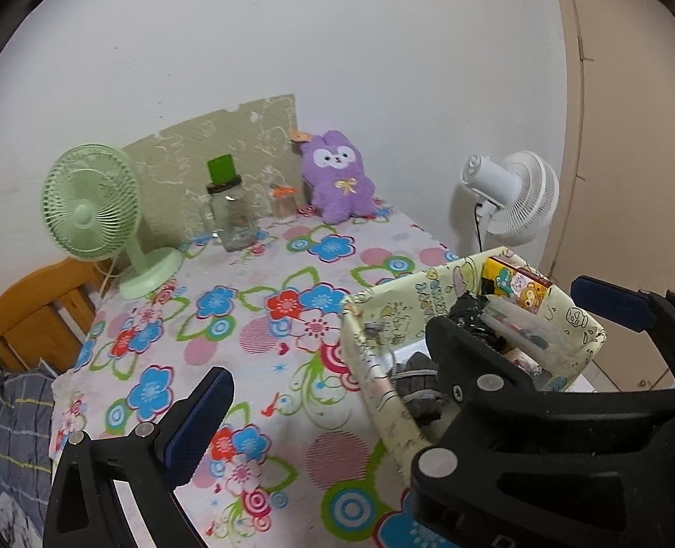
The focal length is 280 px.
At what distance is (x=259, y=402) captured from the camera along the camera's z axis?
266 millimetres

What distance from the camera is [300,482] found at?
194 millimetres

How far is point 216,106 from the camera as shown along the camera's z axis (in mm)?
496

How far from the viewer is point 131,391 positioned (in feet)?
0.930

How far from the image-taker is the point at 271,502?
7.03 inches

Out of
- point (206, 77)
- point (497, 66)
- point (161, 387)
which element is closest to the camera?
point (161, 387)

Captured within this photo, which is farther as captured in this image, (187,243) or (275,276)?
(187,243)

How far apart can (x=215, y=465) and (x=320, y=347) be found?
17.9 cm

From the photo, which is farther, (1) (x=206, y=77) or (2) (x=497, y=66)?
(2) (x=497, y=66)

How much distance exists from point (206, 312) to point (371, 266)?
264 mm

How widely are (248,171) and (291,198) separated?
0.131m

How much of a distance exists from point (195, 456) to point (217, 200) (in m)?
0.487

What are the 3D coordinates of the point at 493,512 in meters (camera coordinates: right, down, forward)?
(0.027, 0.042, 0.031)

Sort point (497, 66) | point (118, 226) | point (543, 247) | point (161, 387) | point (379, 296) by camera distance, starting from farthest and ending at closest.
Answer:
point (543, 247) → point (497, 66) → point (118, 226) → point (161, 387) → point (379, 296)

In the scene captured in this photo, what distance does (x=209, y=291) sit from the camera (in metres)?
0.440

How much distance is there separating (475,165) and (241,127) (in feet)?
1.869

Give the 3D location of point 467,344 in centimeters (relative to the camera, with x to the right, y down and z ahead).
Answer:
(4.0, 2.2, 8.0)

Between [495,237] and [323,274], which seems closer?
[323,274]

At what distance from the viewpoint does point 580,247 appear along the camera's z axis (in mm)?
849

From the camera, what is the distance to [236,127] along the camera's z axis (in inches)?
21.18

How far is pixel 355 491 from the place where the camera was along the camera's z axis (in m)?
0.183

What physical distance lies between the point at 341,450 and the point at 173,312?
0.348 meters

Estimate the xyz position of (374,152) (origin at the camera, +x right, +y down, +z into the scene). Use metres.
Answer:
(0.092, -0.310, 0.670)
